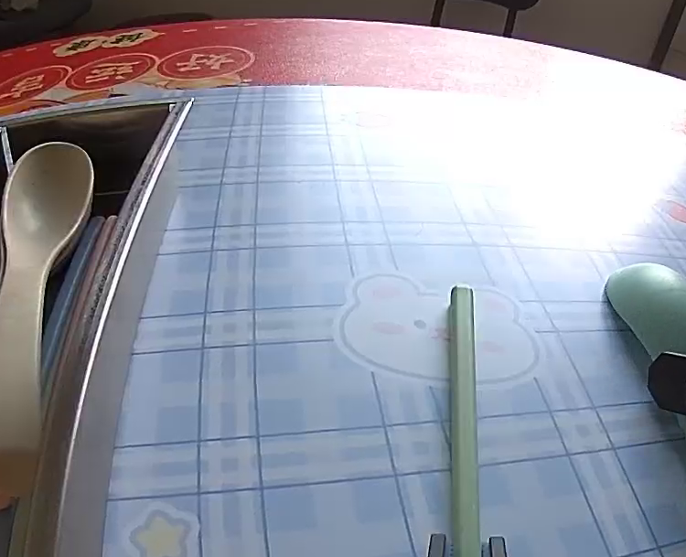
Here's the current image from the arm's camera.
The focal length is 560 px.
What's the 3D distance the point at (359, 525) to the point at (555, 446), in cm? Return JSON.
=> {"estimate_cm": 6.2}
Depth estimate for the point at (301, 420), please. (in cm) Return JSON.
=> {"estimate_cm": 15.1}
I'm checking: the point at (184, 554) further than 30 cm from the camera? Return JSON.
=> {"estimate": false}
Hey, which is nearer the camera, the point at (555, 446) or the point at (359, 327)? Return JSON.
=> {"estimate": "point at (555, 446)"}
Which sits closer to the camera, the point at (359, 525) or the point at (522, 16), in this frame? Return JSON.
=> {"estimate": "point at (359, 525)"}
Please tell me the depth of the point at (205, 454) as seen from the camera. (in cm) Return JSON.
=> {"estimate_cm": 14.0}
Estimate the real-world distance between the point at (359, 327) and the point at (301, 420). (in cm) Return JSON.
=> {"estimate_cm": 4.1}
